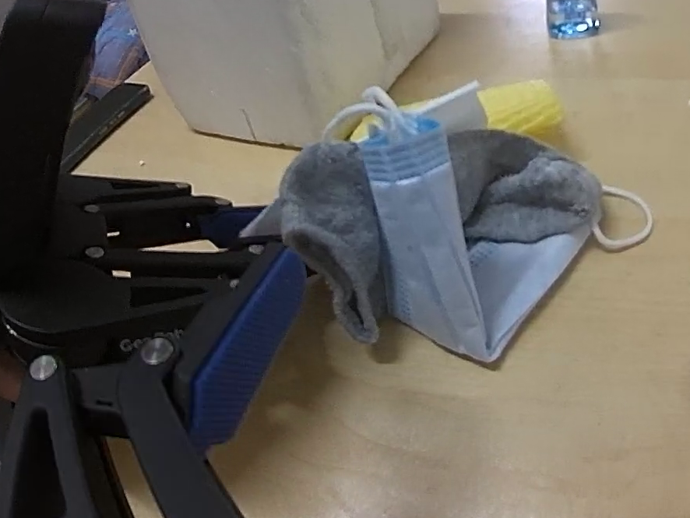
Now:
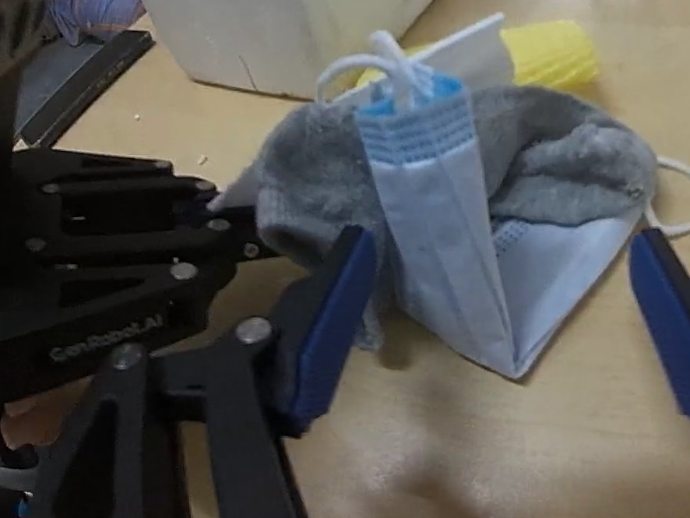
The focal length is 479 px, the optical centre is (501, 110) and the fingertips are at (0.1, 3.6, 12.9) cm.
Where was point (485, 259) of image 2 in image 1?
[460, 259]
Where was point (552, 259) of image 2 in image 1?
[516, 269]
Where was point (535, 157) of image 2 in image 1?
[500, 188]
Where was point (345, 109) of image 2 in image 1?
[348, 145]
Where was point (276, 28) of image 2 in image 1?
[278, 85]
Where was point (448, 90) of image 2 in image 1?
[429, 128]
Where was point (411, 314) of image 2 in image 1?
[399, 314]
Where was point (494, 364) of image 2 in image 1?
[470, 350]
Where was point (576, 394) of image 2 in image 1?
[541, 374]
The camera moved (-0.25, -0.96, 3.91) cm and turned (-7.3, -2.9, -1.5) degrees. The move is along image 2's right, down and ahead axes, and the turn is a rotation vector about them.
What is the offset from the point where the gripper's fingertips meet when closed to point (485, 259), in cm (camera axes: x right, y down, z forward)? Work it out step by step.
Same point in image 1: (460, 259)
Lens distortion: small
Corrected for the turn = (460, 259) rotated by (7.3, 2.9, 1.5) degrees = (482, 193)
Shift in y = 193 − 259 = -66 px
Pixels from centre = 193 − 110 = 83 px
Depth = (focal length × move down − pixels from centre × move ahead) / shift = (479 × (-0.96) − 83 × 3.91) / (-66) = (-459.84 − 324.53) / (-66) = -784.37 / (-66) = 11.9 cm
Right of the camera = (x − centre x) × depth / focal length = (485 − 501) × 11.9 / 479 = -0.4 cm
Down from the camera = (y − centre y) × depth / focal length = (259 − 110) × 11.9 / 479 = 3.7 cm
From the fingertips = (right, down, depth) − fingertips = (-0.4, 3.7, 11.9) − (0.1, 3.6, 12.9) = (-0.5, 0.1, -1.0) cm
Between the fingers? yes
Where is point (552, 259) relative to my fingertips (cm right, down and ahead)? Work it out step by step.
Same point in image 1: (516, 269)
Lens distortion: small
Corrected for the turn = (516, 269) rotated by (7.3, 2.9, 1.5) degrees = (536, 205)
Shift in y = 205 − 259 = -54 px
Pixels from centre = 205 − 110 = 95 px
Depth = (focal length × move down − pixels from centre × move ahead) / shift = (479 × (-0.96) − 95 × 3.91) / (-54) = (-459.84 − 371.45) / (-54) = -831.29 / (-54) = 15.4 cm
Right of the camera ≈ 1.7 cm
Down from the camera ≈ 5.0 cm
From the fingertips = (right, down, depth) − fingertips = (1.7, 5.0, 15.4) − (0.1, 3.6, 12.9) = (1.6, 1.4, 2.5) cm
Between the fingers? no
